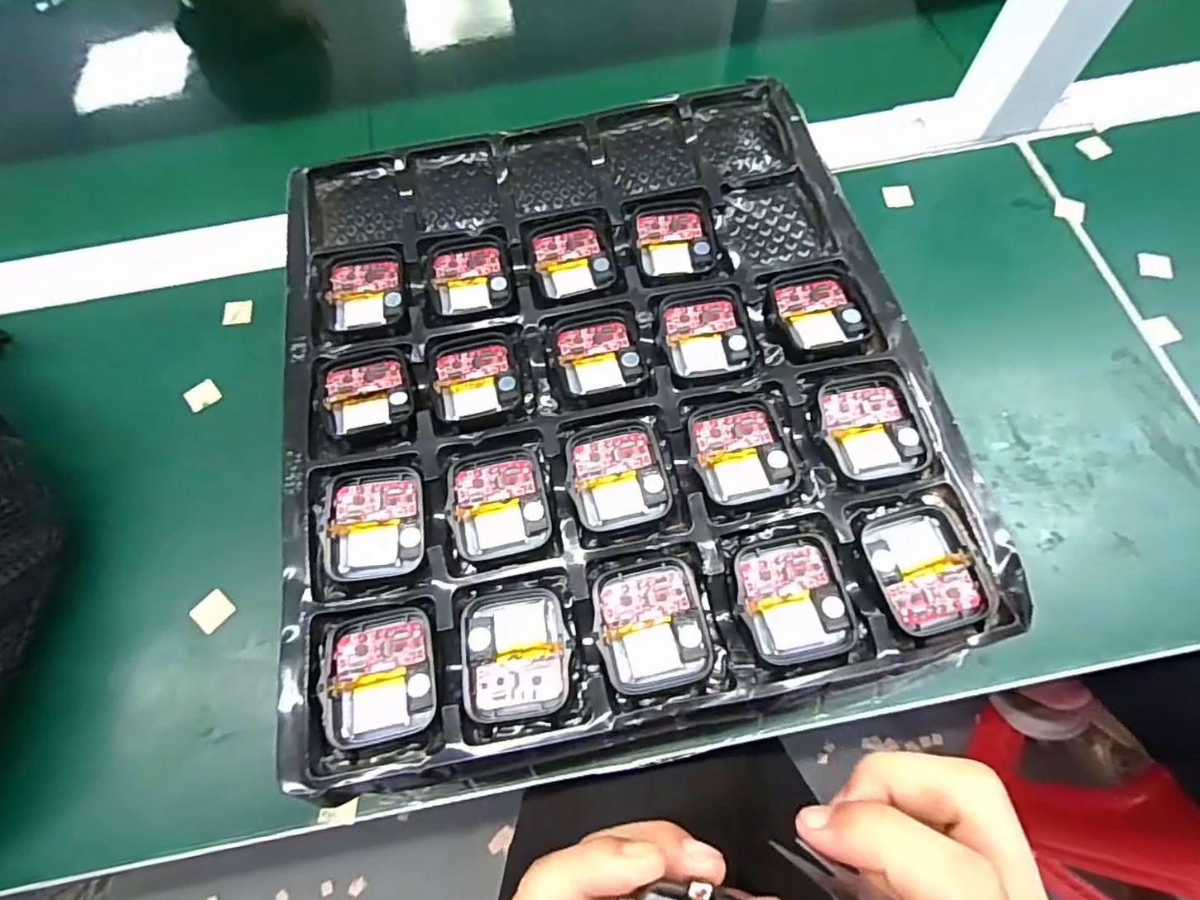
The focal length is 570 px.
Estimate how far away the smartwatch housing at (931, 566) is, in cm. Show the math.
Opposite edges: (897, 513), (947, 631)
True span ≈ 4.6 cm
Span in the image = √((947 - 897)² + (631 - 513)²) = 128 px
Distance = focal length · true span / span in the image = 570 · 4.6 / 128 = 20.5 cm
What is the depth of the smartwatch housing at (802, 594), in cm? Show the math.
Opposite edges: (783, 542), (809, 661)
True span ≈ 4.4 cm
Span in the image = √((809 - 783)² + (661 - 542)²) = 122 px
Distance = focal length · true span / span in the image = 570 · 4.4 / 122 = 20.6 cm
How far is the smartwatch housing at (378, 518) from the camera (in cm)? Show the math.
Opposite edges: (378, 472), (378, 580)
True span ≈ 4.2 cm
Span in the image = 580 - 472 = 108 px
Distance = focal length · true span / span in the image = 570 · 4.2 / 108 = 22.2 cm
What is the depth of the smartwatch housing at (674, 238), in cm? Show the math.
Opposite edges: (635, 242), (712, 242)
True span ≈ 3.7 cm
Span in the image = 712 - 635 = 77 px
Distance = focal length · true span / span in the image = 570 · 3.7 / 77 = 27.4 cm
